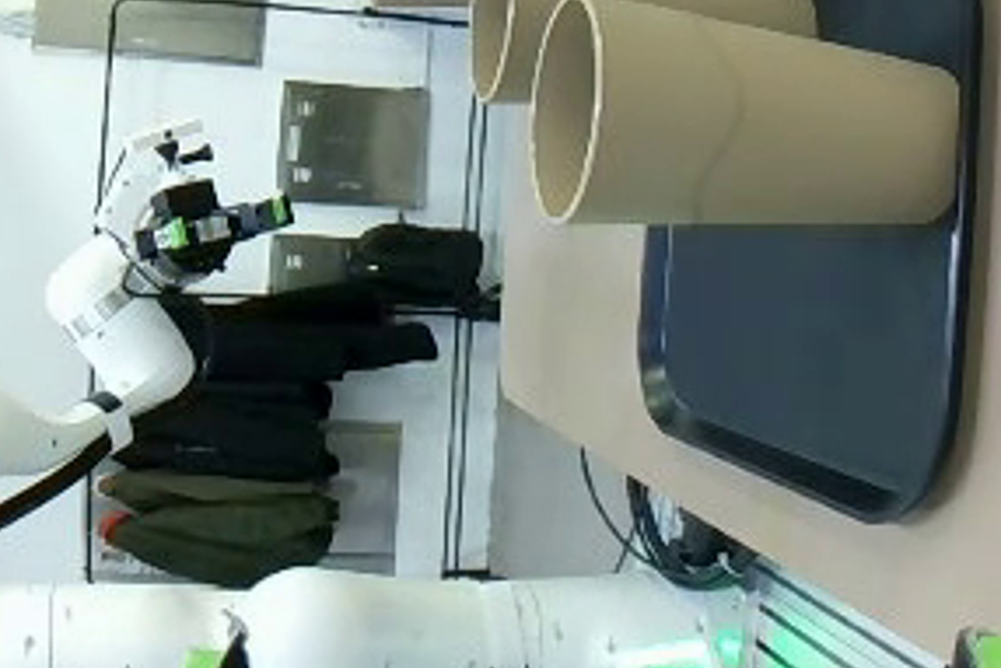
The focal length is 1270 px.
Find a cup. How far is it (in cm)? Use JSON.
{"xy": [677, 117], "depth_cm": 43.2}
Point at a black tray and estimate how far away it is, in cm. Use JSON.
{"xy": [799, 344], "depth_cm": 61.5}
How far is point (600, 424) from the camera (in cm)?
89.2
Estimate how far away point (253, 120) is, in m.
4.14
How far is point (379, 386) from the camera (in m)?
4.23
